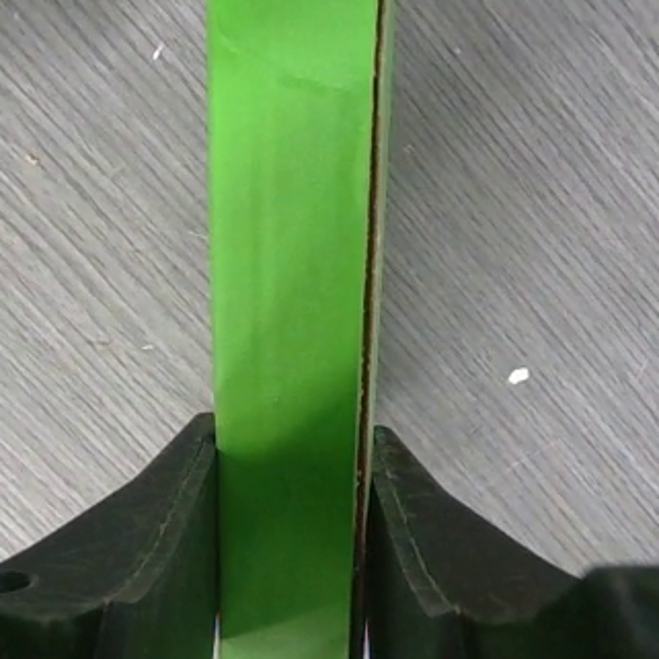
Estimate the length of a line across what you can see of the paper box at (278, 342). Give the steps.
Physical size ~ 2.3 cm
Endpoints: (212, 342), (374, 342)
Size in the image = 374 - 212 = 162 px
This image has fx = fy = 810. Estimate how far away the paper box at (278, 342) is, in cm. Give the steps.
Depth = focal length * physical size / size in the image = 810 * 2.3 / 162 = 11.5 cm
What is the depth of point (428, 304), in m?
0.193
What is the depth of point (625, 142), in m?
0.180
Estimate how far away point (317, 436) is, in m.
0.116
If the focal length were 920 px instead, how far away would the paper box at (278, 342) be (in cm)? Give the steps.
Depth = focal length * physical size / size in the image = 920 * 2.3 / 162 = 13.1 cm
